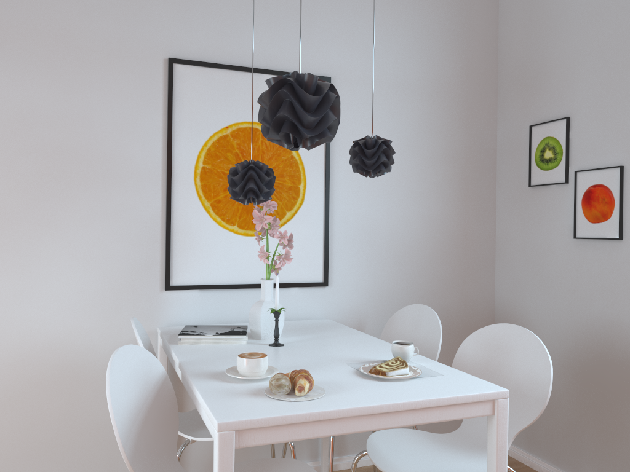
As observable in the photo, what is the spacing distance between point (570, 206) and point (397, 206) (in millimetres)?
829

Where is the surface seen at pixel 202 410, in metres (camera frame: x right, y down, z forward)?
(-0.26, 0.48, 1.46)

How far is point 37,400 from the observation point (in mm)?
2292

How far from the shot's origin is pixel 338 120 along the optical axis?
1927 millimetres

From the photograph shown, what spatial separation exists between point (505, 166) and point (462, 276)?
661mm

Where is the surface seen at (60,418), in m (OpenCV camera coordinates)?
(-1.01, 0.81, 2.32)

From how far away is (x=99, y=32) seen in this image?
237 cm

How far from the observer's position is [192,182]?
250 cm

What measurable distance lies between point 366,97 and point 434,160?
519 mm

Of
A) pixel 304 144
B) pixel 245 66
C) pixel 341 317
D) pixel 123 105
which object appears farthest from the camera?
pixel 341 317

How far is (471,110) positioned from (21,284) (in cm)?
243

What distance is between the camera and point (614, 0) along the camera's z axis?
95.3 inches

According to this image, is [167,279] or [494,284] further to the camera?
[494,284]

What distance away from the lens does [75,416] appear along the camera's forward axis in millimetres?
2344

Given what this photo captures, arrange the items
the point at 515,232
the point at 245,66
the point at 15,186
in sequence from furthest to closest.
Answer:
the point at 515,232 > the point at 245,66 > the point at 15,186

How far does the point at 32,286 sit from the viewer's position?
2.28 meters

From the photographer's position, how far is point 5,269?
2.25 m

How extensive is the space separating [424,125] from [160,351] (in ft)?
5.85

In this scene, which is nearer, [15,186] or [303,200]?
[15,186]

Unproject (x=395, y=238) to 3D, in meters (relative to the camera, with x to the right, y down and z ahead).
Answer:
(0.52, 0.04, 2.89)

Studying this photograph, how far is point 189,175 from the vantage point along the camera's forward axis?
8.20 ft

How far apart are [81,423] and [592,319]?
2330mm

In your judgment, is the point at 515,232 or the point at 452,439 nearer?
the point at 452,439
